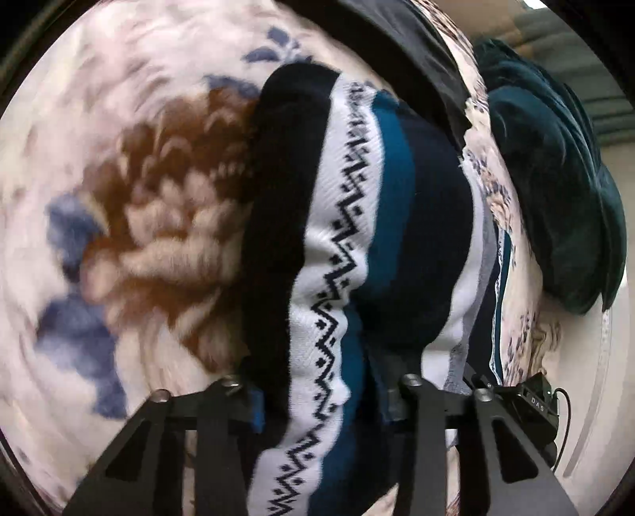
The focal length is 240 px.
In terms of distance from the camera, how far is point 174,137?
0.10m

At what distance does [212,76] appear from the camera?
10.5 cm

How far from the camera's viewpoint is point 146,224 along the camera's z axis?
91mm

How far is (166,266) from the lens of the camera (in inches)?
3.78

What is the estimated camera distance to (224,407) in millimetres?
65

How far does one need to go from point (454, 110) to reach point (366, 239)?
0.29 meters

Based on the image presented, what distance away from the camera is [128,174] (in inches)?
3.37

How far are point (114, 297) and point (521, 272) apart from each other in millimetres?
608

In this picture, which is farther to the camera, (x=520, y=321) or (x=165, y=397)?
(x=520, y=321)

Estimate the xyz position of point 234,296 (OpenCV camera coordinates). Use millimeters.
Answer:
(-41, 14, 113)

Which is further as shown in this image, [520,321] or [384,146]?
[520,321]

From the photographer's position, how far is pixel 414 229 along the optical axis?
8.8 cm

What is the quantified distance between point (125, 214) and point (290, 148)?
0.274 ft

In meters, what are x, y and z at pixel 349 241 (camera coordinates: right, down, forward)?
(0.011, -0.009, 0.083)

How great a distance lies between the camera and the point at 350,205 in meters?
0.08

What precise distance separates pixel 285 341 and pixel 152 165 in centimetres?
10.6
